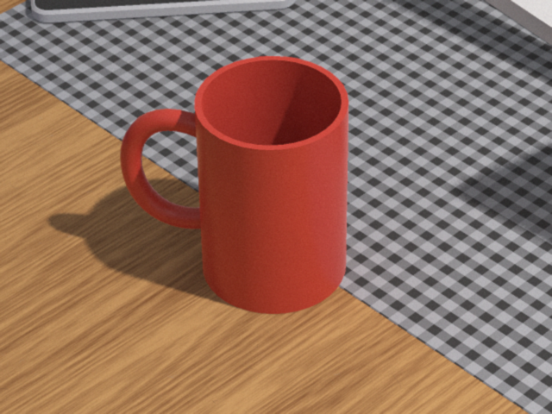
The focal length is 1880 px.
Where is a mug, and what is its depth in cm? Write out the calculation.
Pixel: (260, 190)
Endpoints: (234, 62), (234, 305)
Span in the image = 305 - 62 = 243 px
Actual span ~ 11.0 cm
Depth = focal length * actual span / span in the image = 1880 * 11.0 / 243 = 85.1 cm
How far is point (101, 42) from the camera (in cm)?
100.1
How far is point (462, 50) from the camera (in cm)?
99.2
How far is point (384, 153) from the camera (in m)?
0.927
